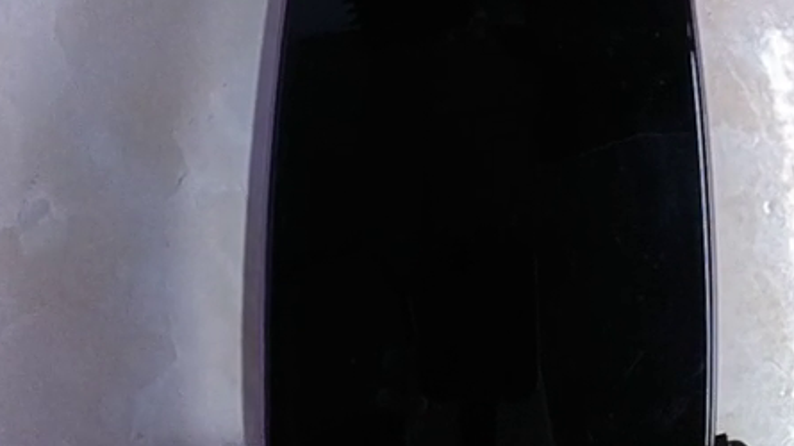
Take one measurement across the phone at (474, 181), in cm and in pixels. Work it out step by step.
True span ≈ 7.1 cm
Edges: (272, 181), (705, 181)
Span in pixels = 705 - 272 = 433 px
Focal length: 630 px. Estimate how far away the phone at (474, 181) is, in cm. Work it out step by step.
Distance = focal length · true span / span in pixels = 630 · 7.1 / 433 = 10.3 cm
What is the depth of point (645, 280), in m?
0.096
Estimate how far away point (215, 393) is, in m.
0.100
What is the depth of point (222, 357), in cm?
10.1
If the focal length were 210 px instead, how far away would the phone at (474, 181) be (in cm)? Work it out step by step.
Distance = focal length · true span / span in pixels = 210 · 7.1 / 433 = 3.4 cm
